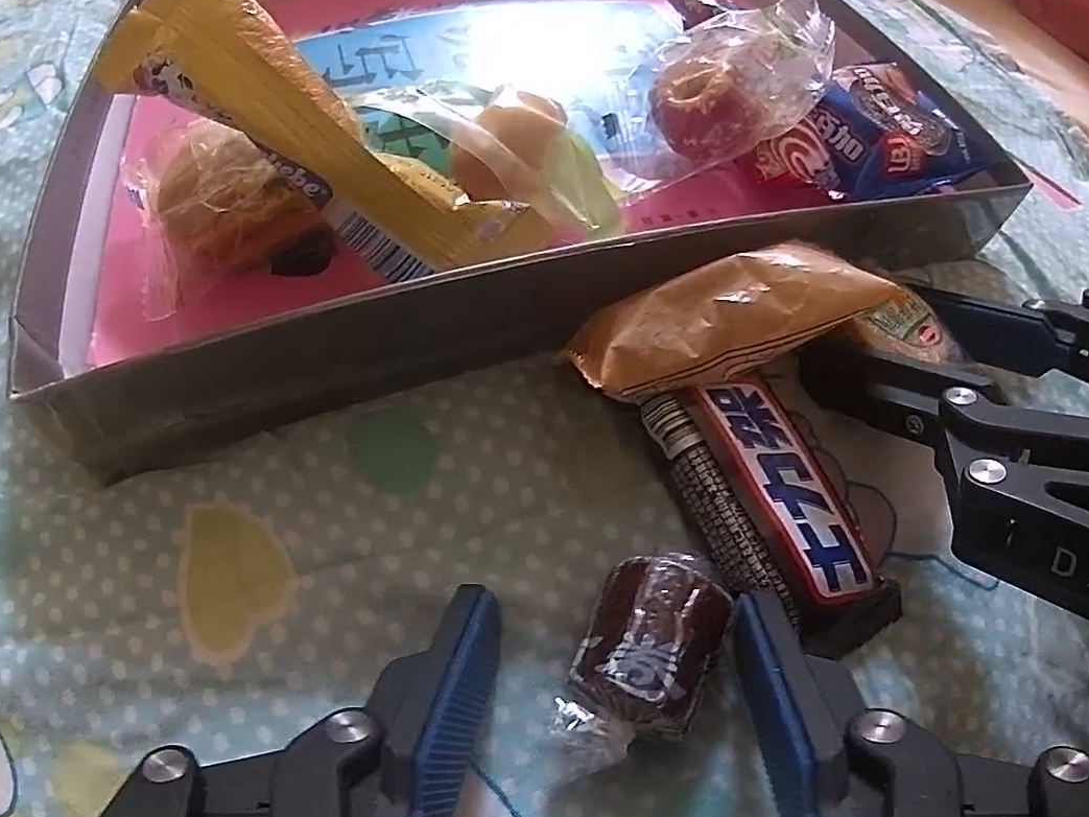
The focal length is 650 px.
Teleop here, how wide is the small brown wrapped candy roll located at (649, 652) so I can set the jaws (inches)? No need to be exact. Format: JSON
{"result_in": 1}
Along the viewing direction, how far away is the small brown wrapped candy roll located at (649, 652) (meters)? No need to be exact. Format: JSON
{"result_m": 0.11}
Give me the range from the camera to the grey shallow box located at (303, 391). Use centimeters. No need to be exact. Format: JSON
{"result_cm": 12}
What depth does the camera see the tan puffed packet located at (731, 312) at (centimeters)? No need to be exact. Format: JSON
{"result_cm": 13}
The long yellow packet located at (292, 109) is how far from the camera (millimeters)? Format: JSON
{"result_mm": 103}
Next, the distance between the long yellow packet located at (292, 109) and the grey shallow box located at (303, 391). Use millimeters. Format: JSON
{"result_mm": 59}
